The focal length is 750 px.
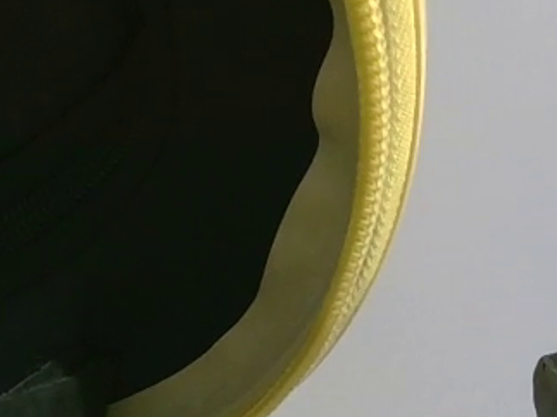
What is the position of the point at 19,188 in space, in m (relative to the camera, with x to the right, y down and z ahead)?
(-0.072, -0.005, 0.215)

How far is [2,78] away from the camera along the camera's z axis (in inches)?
8.50

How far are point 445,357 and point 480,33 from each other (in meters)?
0.150

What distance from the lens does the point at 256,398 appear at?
13.5 cm

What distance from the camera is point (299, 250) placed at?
0.133m

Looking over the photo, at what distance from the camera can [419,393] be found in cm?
36.0

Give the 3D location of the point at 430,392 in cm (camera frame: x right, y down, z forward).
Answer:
(7.5, 9.0, 35.9)

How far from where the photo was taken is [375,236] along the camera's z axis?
0.420ft

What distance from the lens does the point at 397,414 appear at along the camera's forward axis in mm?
365

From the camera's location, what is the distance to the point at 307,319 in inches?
5.18

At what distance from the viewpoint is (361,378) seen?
0.360m

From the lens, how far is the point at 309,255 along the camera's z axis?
0.131 metres

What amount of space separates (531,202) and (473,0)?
0.091 meters

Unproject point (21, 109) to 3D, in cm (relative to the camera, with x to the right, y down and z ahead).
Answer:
(-7.1, -2.7, 21.8)

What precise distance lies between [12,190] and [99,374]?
0.088 m
